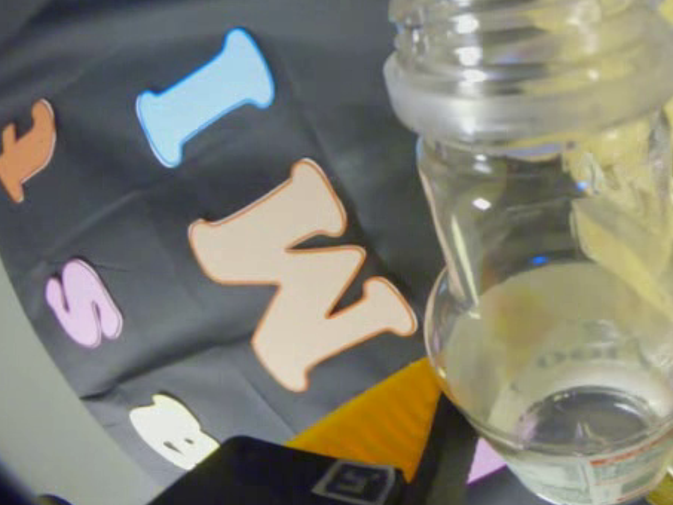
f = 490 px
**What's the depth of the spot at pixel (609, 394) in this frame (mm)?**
90 mm

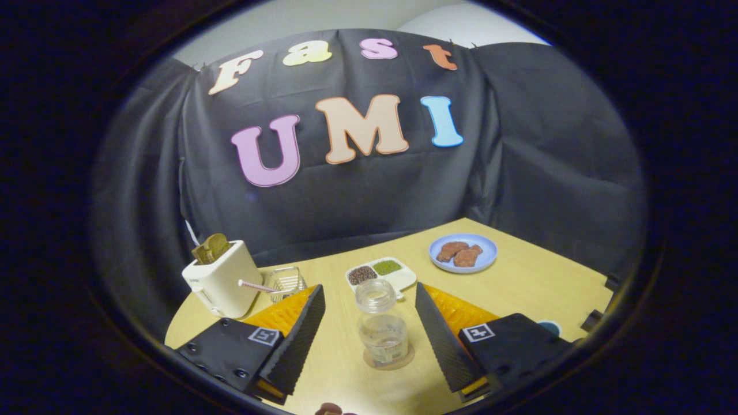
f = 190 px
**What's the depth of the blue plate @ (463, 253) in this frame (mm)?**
445 mm

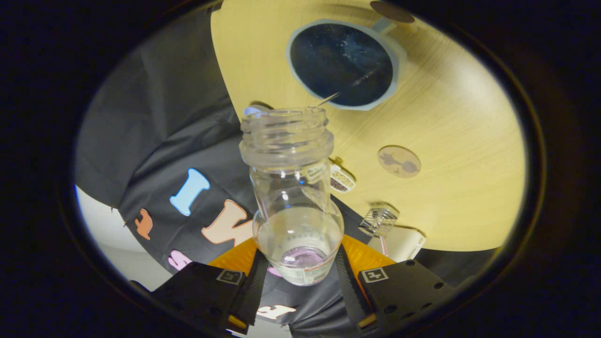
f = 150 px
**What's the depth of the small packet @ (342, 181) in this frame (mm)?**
405 mm

